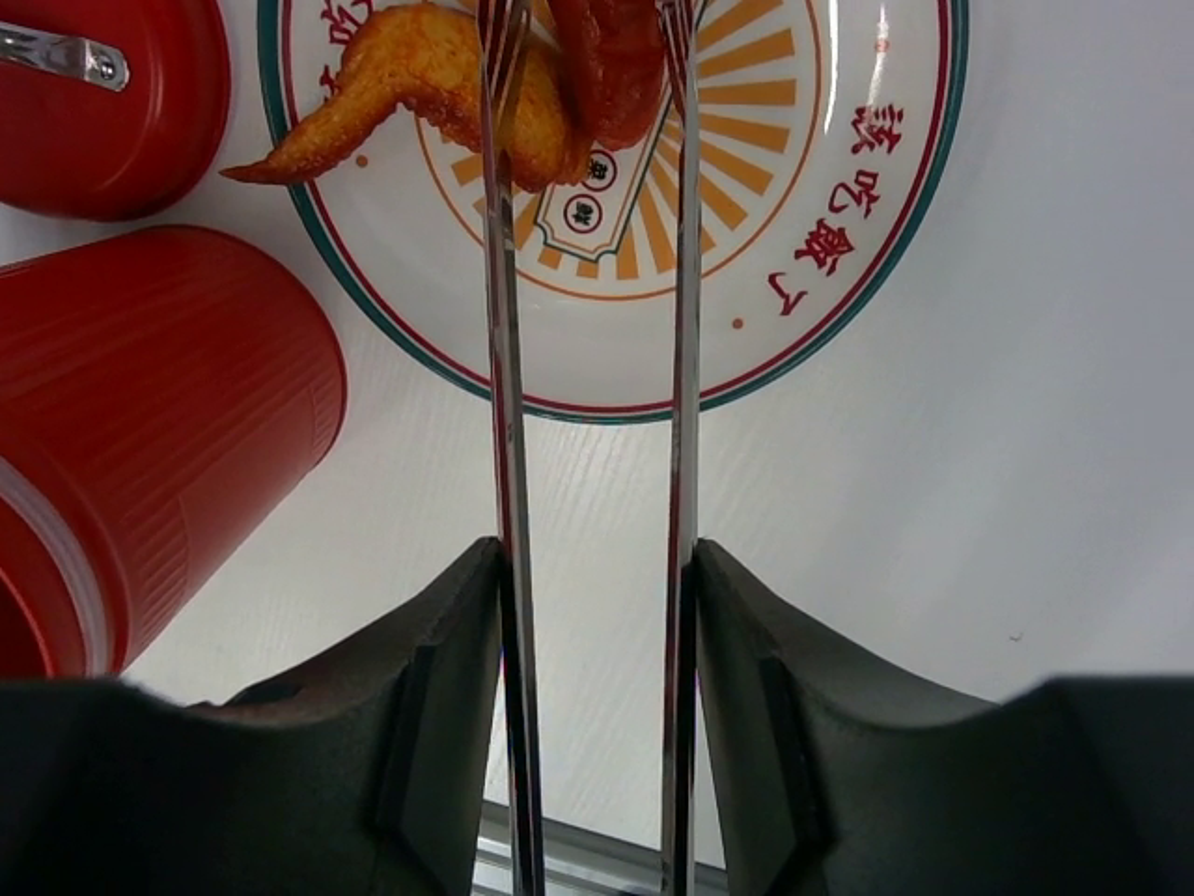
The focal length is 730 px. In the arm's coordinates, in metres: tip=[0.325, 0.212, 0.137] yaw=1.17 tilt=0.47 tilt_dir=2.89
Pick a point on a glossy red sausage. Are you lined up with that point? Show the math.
Glossy red sausage: pixel (612, 56)
Spot straight below the gripper: (622, 385)
Offset right in the image ≈ -0.003 m
Offset up in the image ≈ 0.099 m
Image right, in the arm's axes = (cos(yaw), sin(yaw)) = (cos(1.17), sin(1.17)) = (0.390, 0.921)
Image up, in the arm's axes = (-sin(yaw), cos(yaw)) = (-0.921, 0.390)
Move = offset right · image right + offset up · image up = -0.003 · (0.390, 0.921) + 0.099 · (-0.921, 0.390) = (-0.092, 0.036) m
Target = tip + move = (0.325, 0.212) + (-0.092, 0.036) = (0.233, 0.248) m
Length of the move = √((-0.092)² + 0.036²) = 0.099 m
Lined up (within 0.02 m)? 0.099 ≥ 0.02, so no
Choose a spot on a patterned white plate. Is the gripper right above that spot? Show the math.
Patterned white plate: pixel (840, 224)
Spot straight below the gripper: (622, 385)
Offset right in the image ≈ 0.068 m
Offset up in the image ≈ 0.053 m
Image right, in the arm's axes = (cos(yaw), sin(yaw)) = (cos(1.17), sin(1.17)) = (0.390, 0.921)
Image up, in the arm's axes = (-sin(yaw), cos(yaw)) = (-0.921, 0.390)
Move = offset right · image right + offset up · image up = 0.068 · (0.390, 0.921) + 0.053 · (-0.921, 0.390) = (-0.022, 0.083) m
Target = tip + move = (0.325, 0.212) + (-0.022, 0.083) = (0.303, 0.295) m
Length of the move = √((-0.022)² + 0.083²) = 0.086 m
Lined up (within 0.02 m)? 0.086 ≥ 0.02, so no
